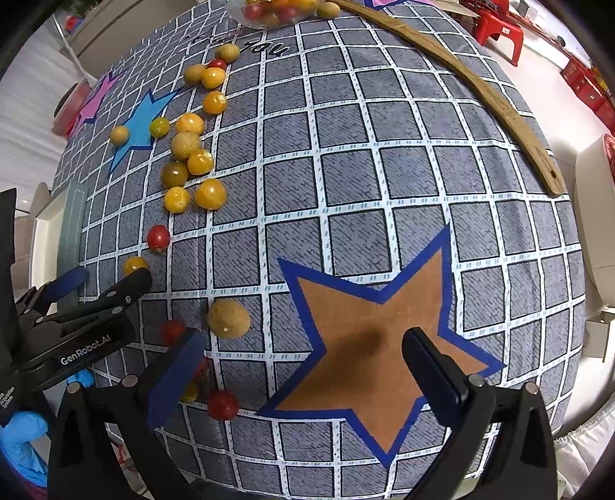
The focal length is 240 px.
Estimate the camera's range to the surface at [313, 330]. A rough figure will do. roughly 133 millimeters
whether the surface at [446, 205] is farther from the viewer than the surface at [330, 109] no
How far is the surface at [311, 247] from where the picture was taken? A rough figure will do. roughly 139 millimeters
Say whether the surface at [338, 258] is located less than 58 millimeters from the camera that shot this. no
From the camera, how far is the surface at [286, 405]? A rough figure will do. roughly 130 millimeters
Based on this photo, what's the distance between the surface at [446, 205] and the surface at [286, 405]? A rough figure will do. roughly 160 millimeters
